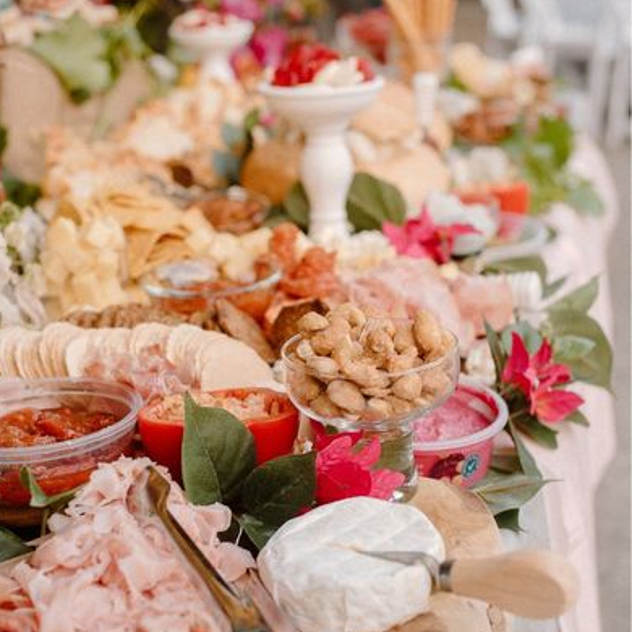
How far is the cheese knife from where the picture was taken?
0.950 meters
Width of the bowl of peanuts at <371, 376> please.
0.115 meters
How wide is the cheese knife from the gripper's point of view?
0.032 meters
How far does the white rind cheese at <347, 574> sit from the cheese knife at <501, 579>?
0.095 meters
